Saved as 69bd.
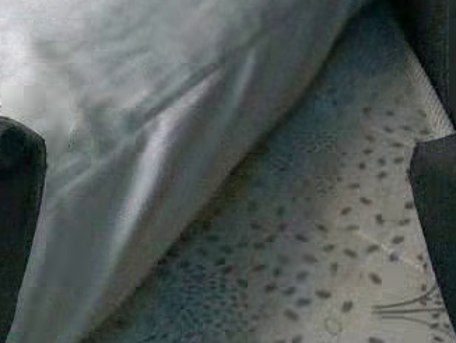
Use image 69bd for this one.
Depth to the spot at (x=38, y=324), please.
It's 21.9 cm away.
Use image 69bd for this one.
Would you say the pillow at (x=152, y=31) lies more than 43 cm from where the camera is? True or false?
False
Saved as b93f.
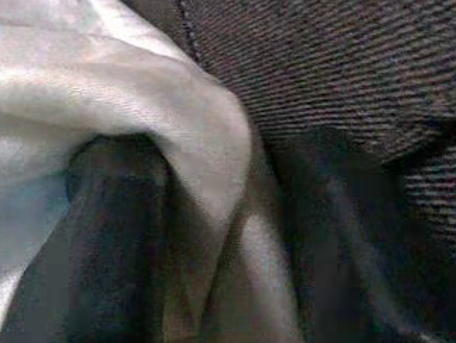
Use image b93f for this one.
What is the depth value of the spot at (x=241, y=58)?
Approximately 11.0 cm.
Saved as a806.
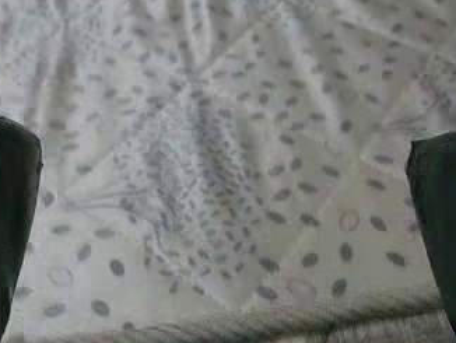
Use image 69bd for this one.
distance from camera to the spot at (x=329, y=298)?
It's about 33.5 cm away.
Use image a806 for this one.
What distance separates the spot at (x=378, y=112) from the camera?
28.9 cm.
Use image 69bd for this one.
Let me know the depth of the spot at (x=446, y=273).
Close to 9.6 cm.
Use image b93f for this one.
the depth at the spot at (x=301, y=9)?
Looks like 9.0 cm.
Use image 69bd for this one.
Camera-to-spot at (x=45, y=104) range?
The spot at (x=45, y=104) sits about 25.0 cm away.
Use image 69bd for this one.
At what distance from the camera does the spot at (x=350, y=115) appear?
Roughly 44.3 cm.
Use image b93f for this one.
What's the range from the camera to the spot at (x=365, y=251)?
Maybe 7.3 cm.
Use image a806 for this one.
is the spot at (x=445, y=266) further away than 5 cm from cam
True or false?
True
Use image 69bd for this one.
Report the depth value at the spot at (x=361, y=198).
It's roughly 38.6 cm from the lens.
